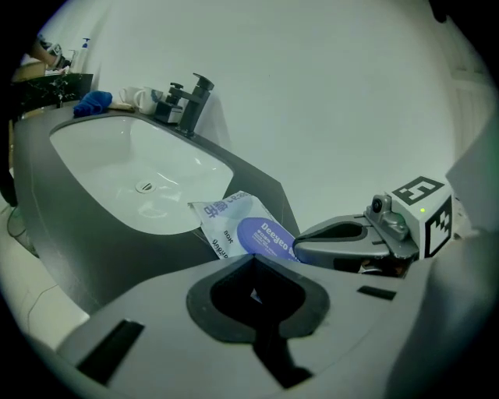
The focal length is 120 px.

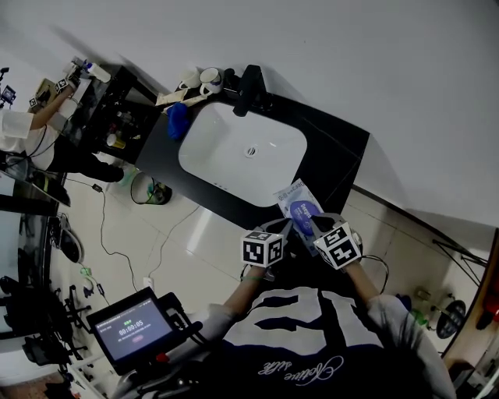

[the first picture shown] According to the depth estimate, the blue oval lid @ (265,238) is 13.4 cm from the camera.
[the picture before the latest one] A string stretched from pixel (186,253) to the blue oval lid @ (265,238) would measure 8.7 cm.
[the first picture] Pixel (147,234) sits 8.8 cm from the camera.
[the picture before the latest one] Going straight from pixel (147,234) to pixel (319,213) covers 64.1 cm.
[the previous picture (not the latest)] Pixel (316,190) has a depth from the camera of 47.5 cm.
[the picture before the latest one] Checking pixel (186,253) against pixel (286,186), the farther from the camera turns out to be pixel (286,186).
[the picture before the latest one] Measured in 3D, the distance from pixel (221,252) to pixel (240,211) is 5.7 cm.
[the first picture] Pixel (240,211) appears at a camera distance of 14.9 cm.
